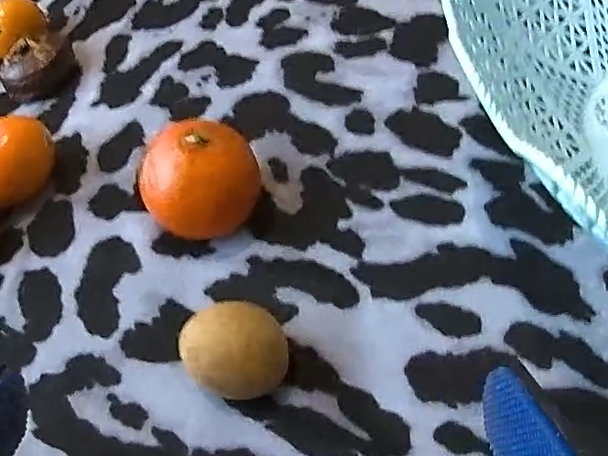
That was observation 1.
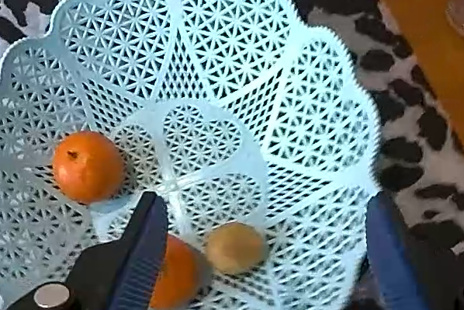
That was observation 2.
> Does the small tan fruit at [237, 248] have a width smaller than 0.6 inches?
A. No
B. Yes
A
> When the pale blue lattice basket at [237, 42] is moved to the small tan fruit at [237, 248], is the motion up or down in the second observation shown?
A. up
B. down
B
